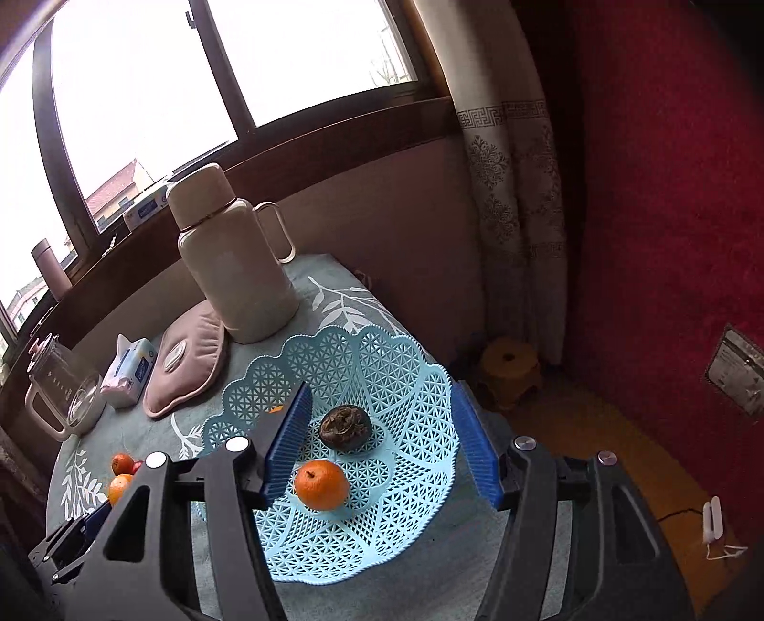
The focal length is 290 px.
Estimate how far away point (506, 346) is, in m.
0.960
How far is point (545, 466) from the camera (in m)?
0.062
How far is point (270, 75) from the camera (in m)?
0.519
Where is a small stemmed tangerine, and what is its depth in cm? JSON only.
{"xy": [321, 483], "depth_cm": 16.0}
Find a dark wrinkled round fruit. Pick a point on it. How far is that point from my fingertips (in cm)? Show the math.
Where the fingertips would meet: at (381, 394), depth: about 12.9 cm
Dark wrinkled round fruit: at (344, 426), depth: about 21.6 cm
Ahead = object depth - fingertip depth = 21.6 - 12.9 = 8.7 cm
Right of the fingertips: about -2.8 cm
Down from the fingertips: about 5.1 cm
Straight-line distance = sqrt(ahead^2 + right^2 + down^2) = sqrt(8.7^2 + (-2.8)^2 + 5.1^2) = 10.5 cm
